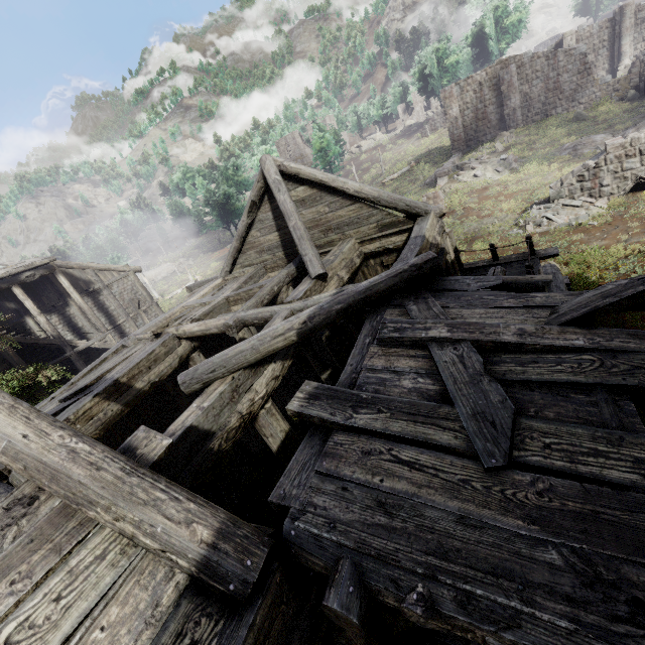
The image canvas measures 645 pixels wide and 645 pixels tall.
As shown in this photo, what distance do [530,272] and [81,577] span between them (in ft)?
36.1

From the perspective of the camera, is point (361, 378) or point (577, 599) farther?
point (361, 378)

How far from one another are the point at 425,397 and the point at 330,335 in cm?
1014

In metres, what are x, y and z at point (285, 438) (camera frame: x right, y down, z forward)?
(-0.70, 2.21, 6.14)

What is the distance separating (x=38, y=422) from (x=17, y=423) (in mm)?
143

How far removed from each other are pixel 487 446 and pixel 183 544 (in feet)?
8.19

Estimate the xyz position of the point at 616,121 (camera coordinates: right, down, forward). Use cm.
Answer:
(2136, -1462, 2345)

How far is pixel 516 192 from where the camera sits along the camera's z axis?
20.8 metres

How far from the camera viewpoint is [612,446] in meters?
2.56

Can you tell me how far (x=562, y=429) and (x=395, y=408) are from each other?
1.42 meters

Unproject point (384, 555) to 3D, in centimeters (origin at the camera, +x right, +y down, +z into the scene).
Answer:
(45, 168, 232)

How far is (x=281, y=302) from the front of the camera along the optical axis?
9.77 metres

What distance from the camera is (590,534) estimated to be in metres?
2.15

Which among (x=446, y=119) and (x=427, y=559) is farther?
(x=446, y=119)

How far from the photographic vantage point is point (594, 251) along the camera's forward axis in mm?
12586

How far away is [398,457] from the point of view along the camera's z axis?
9.55 feet

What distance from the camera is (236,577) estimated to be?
2.25m

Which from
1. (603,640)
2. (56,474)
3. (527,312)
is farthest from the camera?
(527,312)

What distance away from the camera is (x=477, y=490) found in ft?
8.30

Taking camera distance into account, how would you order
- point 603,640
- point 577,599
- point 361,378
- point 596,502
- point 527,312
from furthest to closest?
point 527,312 → point 361,378 → point 596,502 → point 577,599 → point 603,640

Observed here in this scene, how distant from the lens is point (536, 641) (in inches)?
73.1

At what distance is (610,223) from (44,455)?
19.5 metres

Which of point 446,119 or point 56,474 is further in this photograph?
point 446,119
